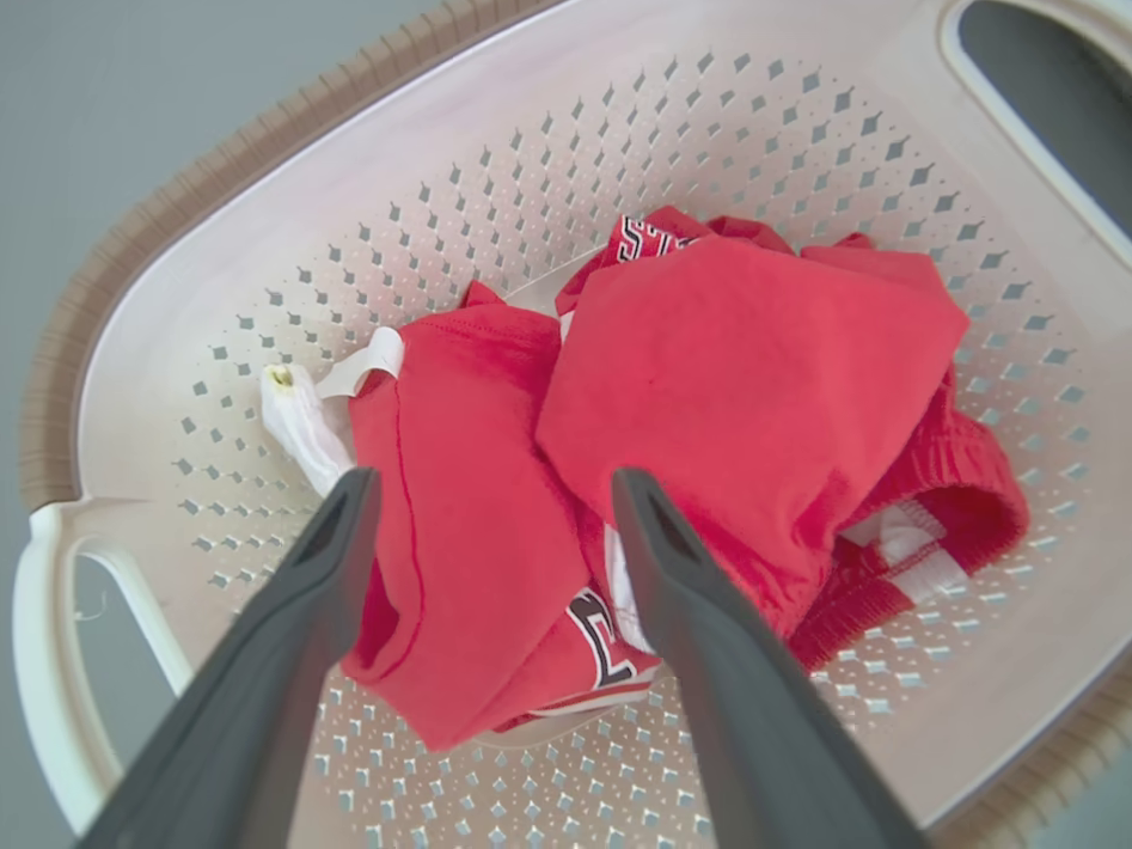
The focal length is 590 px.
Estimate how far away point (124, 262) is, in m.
0.18
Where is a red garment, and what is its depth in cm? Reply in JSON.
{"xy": [487, 643], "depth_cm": 17.3}
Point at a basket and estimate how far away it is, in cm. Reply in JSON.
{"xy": [555, 109], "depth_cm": 22.3}
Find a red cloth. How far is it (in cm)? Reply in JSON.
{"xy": [752, 368], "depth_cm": 16.9}
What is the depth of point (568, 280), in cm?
29.0
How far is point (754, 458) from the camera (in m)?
0.16
